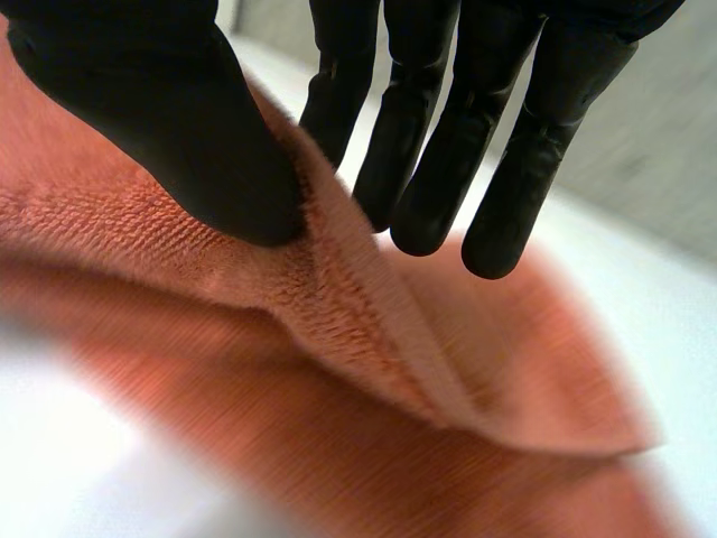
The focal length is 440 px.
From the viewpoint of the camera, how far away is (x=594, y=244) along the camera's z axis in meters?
0.478

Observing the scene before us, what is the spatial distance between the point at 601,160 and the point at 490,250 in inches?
21.89

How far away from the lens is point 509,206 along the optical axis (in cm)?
11.8

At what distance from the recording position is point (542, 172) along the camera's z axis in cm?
11.7

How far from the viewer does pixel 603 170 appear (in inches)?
22.79

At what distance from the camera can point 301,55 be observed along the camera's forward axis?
82.7cm

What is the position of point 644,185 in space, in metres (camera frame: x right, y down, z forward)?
(0.368, -0.101, 0.555)

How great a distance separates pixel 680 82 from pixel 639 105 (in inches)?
1.75

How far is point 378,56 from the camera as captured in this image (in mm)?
730

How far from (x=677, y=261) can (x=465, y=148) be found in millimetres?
543

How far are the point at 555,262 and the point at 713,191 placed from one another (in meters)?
0.291

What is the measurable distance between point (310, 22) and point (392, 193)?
2.572 ft

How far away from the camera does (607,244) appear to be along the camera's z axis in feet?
1.628

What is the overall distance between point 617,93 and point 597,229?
17.5cm

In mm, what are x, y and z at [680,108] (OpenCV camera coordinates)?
(384, -185, 515)

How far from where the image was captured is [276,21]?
84.5 cm

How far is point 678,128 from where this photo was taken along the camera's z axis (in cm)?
52.1

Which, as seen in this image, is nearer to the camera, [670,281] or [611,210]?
[670,281]

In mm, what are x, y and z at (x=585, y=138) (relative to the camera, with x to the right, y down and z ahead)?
(306, -168, 581)
